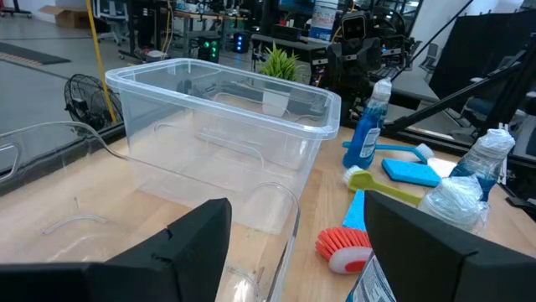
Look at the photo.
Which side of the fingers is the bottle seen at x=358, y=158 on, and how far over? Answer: 15.1 centimetres to the right
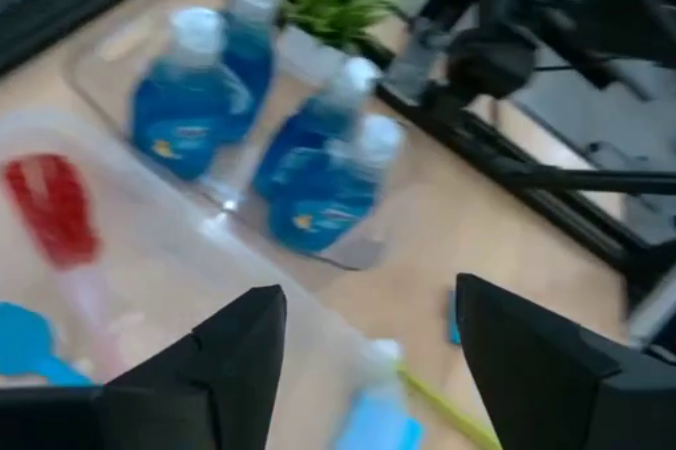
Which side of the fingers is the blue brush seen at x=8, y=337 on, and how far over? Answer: 20.9 centimetres to the left
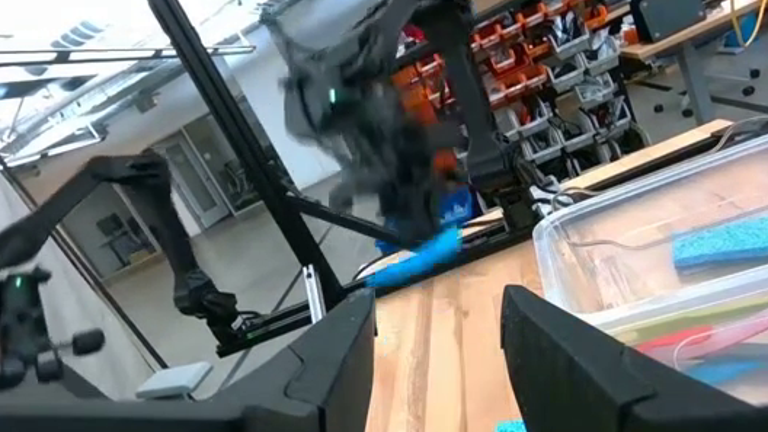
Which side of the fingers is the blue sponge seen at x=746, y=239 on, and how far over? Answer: 30.7 centimetres to the right
